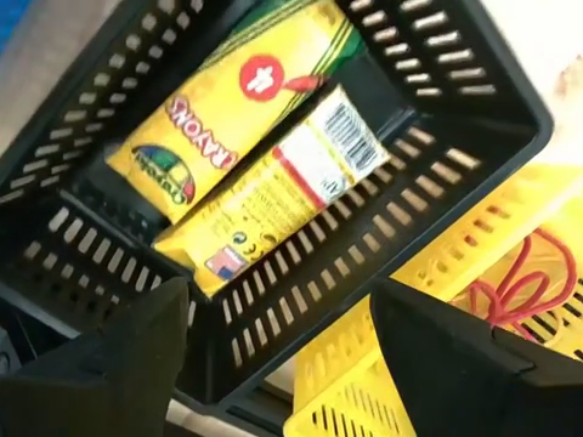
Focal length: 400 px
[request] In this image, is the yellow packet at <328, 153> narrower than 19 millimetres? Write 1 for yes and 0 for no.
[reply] 0
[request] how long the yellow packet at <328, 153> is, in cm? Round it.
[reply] 8 centimetres
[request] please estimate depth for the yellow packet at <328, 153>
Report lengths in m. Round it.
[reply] 0.14 metres
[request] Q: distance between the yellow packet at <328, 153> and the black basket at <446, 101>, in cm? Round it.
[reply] 4 centimetres
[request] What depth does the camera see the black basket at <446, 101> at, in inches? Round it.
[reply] 5 inches
